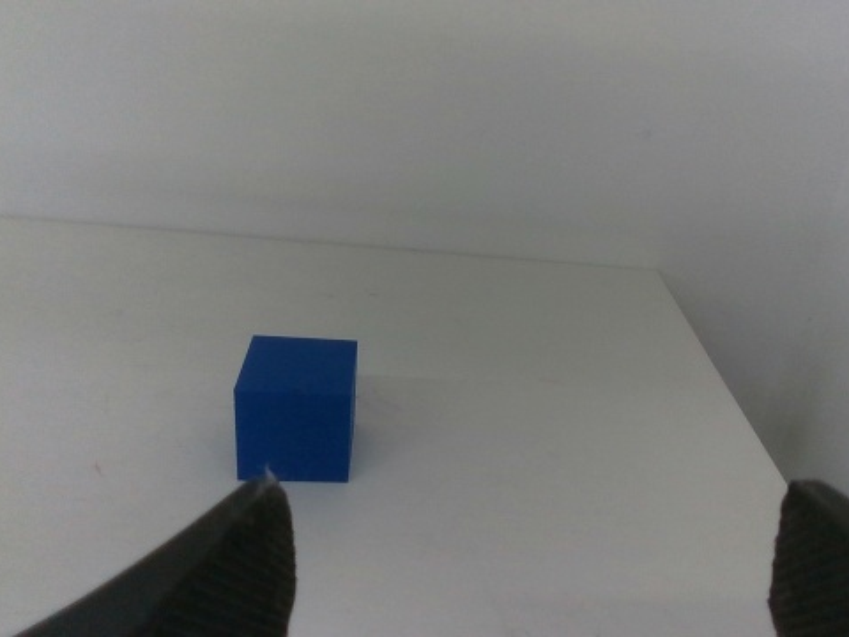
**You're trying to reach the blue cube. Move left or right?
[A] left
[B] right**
A

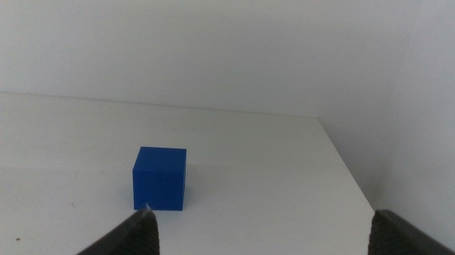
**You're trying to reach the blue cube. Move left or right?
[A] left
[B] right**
A

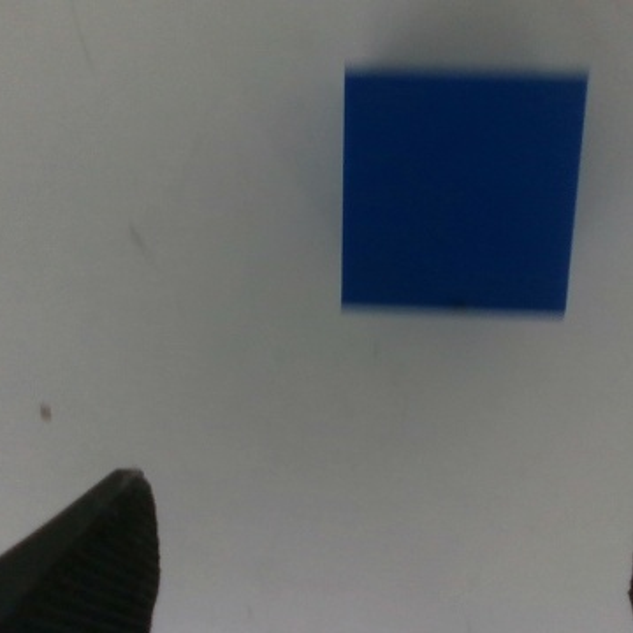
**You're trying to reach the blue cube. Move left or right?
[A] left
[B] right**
B

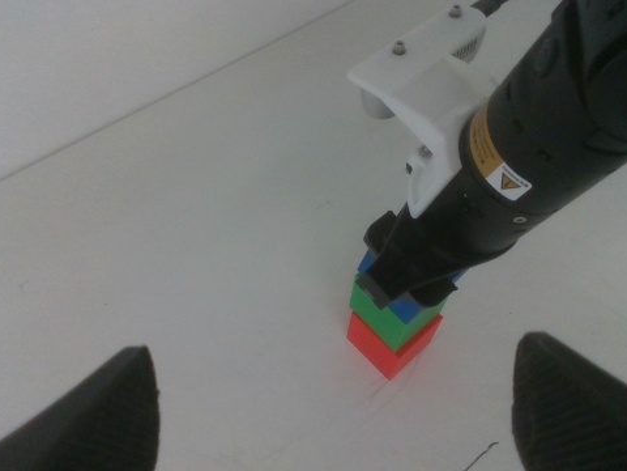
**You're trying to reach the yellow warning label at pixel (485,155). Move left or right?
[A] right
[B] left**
A

